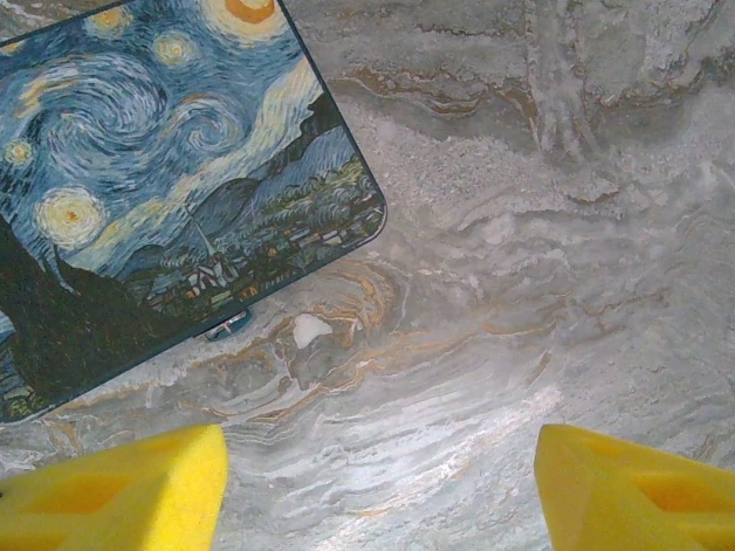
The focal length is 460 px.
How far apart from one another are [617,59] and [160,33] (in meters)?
0.291

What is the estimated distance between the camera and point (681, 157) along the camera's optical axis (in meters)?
0.320

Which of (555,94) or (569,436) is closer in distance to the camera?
(569,436)

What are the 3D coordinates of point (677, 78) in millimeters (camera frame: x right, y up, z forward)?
(221, 140, 321)

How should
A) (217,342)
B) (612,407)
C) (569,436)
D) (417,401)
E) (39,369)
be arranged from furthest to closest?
(612,407) > (417,401) > (217,342) > (39,369) > (569,436)

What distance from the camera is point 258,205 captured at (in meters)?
0.187

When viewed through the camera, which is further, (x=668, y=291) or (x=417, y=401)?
(x=668, y=291)

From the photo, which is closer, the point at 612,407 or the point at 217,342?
the point at 217,342

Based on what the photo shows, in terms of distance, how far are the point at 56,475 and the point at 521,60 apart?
1.052 ft

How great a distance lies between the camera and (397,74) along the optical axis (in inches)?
11.02

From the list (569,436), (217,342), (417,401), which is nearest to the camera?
(569,436)

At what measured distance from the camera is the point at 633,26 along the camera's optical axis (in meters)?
0.316

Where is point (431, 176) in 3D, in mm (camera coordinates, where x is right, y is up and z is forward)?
(39, 61, 282)

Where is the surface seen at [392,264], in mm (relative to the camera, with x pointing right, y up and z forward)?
(15, 6, 275)

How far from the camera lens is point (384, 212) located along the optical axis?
0.650ft

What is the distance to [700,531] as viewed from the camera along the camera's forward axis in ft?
0.184

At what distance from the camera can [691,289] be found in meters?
0.317

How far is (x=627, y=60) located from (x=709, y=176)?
0.336ft

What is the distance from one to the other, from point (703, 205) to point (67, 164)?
384 mm

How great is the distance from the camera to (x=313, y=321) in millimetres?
264

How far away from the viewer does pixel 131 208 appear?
17.7cm

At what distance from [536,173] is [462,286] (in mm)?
90

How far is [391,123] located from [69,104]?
16.7 centimetres
